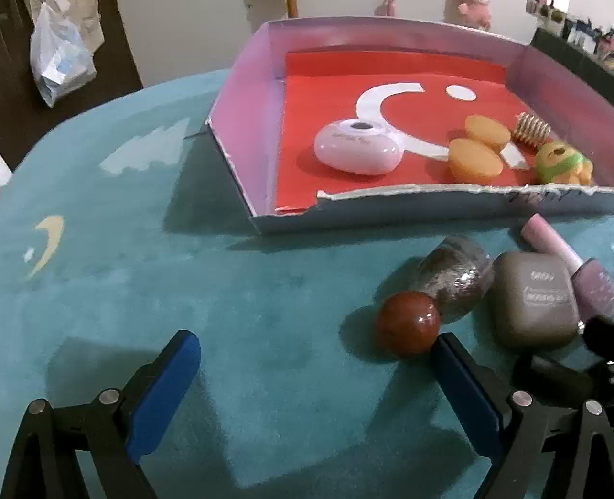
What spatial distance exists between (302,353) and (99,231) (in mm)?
161

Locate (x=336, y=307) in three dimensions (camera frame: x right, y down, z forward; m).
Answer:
(0.013, 0.025, 0.127)

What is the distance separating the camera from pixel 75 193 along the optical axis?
0.201 m

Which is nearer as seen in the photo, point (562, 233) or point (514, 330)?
point (514, 330)

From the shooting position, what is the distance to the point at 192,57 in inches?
38.20

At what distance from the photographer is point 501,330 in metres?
0.103

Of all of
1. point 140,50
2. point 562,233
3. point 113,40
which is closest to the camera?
point 562,233

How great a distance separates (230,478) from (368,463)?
0.054 meters

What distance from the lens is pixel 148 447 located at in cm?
6.1

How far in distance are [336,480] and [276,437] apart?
0.029m

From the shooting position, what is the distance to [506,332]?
100 mm

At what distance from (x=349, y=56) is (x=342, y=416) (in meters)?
0.301

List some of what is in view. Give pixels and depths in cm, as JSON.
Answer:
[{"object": "red floor", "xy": [306, 112], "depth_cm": 22.4}, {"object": "glitter jar", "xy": [456, 276], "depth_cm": 10.4}, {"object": "taupe compact", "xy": [533, 301], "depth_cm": 10.0}, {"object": "red ball", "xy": [407, 323], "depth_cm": 9.9}, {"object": "teal star-patterned cloth", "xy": [124, 257], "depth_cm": 15.3}, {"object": "white oval case", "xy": [357, 147], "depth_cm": 15.0}]

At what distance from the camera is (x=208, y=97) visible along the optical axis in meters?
0.269

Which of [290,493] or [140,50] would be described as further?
[140,50]

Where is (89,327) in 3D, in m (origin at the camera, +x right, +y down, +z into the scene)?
(-0.121, 0.043, 0.127)

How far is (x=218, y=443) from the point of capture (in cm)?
9.5

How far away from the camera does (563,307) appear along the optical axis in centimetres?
9.6
